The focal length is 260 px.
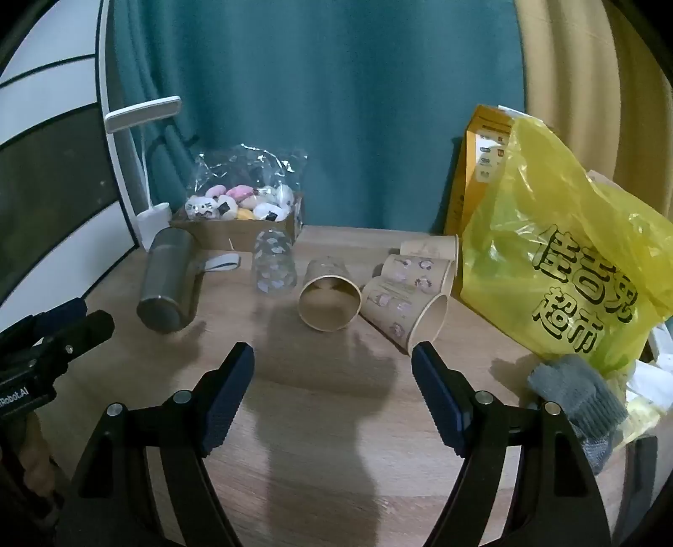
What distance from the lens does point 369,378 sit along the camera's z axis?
0.808 ft

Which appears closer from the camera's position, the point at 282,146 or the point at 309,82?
the point at 309,82

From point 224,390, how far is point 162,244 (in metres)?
0.332

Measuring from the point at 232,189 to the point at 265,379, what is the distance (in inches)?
13.55

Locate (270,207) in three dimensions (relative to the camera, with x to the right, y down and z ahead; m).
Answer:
(-0.109, -0.122, 0.438)

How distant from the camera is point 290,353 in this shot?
0.906ft

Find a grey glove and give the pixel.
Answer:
(576, 396)

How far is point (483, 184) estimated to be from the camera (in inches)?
12.75

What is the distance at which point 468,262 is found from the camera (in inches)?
12.19

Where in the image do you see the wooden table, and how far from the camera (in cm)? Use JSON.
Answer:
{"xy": [320, 421], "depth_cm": 21.1}

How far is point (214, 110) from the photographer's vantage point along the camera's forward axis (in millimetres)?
391

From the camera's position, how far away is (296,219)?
0.459 m

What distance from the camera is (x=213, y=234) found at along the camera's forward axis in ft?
1.417

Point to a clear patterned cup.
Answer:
(274,264)

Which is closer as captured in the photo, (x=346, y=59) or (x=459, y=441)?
(x=459, y=441)

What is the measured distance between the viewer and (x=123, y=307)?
0.332 meters

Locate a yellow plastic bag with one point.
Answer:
(560, 269)

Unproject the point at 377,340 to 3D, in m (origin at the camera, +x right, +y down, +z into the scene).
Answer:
(0.052, 0.073, 0.286)

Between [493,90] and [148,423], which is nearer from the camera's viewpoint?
[148,423]

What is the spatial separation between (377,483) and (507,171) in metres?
0.339

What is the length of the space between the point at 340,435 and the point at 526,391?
8.11 inches
